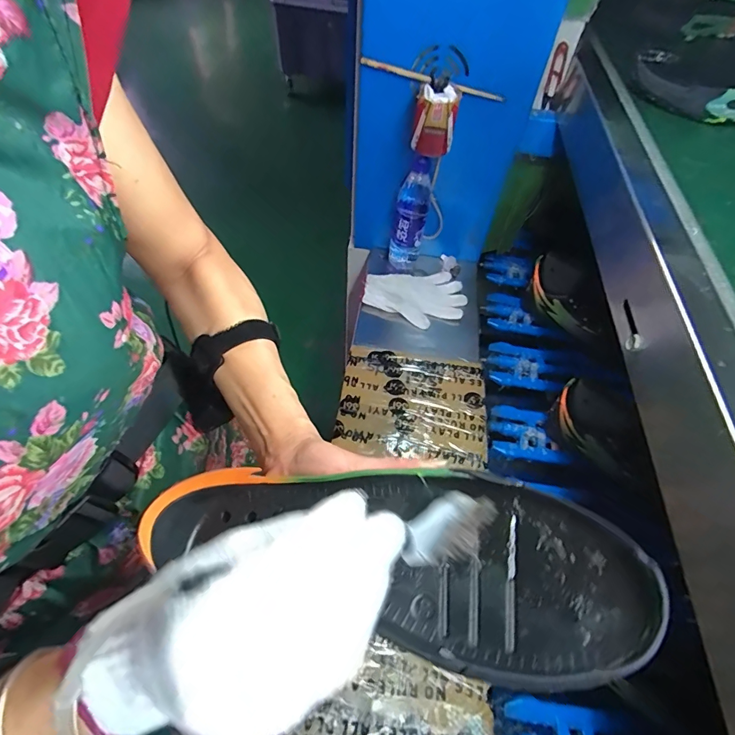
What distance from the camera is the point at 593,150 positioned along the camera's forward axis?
53.7 centimetres

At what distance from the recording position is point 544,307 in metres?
0.835

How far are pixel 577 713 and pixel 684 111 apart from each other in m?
0.765

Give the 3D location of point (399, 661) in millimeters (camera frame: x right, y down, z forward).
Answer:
(38, 348, 499)

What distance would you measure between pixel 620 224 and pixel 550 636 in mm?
416

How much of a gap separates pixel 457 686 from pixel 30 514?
48.6 cm

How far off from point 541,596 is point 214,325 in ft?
1.015

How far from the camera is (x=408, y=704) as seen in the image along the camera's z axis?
1.567ft

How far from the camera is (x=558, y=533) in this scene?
0.231m

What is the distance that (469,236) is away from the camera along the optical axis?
915 millimetres

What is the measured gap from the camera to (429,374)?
0.740 m

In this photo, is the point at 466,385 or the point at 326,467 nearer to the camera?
the point at 326,467

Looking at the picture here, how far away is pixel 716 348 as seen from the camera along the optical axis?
1.000ft

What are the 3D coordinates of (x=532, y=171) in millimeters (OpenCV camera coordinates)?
(297, -354, 760)

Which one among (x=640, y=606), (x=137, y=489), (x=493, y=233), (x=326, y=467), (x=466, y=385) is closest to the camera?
(x=640, y=606)

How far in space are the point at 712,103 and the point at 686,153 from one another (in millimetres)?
86

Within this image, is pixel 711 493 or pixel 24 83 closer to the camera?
pixel 24 83

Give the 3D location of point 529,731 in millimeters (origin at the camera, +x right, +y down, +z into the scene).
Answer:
(191, 429, 496)

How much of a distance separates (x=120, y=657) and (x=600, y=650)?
0.220 m

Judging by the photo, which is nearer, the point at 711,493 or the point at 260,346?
the point at 260,346

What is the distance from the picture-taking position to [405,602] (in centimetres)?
23.6

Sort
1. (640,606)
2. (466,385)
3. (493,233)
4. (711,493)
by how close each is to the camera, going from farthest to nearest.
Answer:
(493,233) > (466,385) > (711,493) > (640,606)

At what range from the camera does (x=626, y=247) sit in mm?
424
